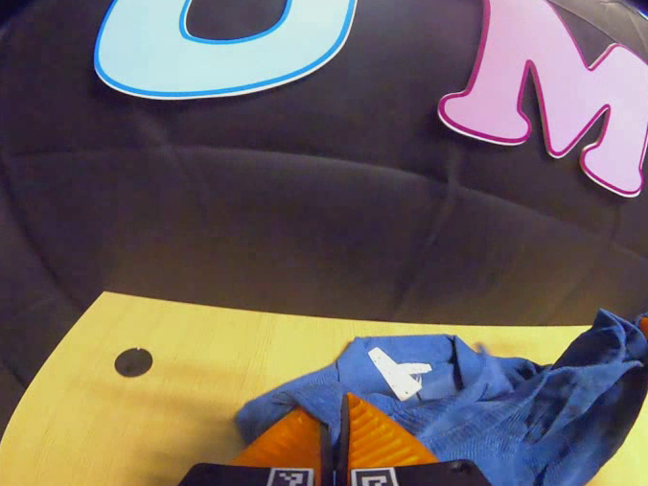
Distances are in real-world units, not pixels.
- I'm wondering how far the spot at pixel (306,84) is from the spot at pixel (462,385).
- I'd say 42.8cm.
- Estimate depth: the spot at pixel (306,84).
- It's roughly 26.9cm from the lens.
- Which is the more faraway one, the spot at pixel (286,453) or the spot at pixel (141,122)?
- It would be the spot at pixel (141,122).
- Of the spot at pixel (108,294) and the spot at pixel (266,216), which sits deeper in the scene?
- The spot at pixel (108,294), I'd say.
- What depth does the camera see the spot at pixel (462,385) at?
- Somewhere near 31.5cm.
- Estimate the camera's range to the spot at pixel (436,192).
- That's 33.1cm.
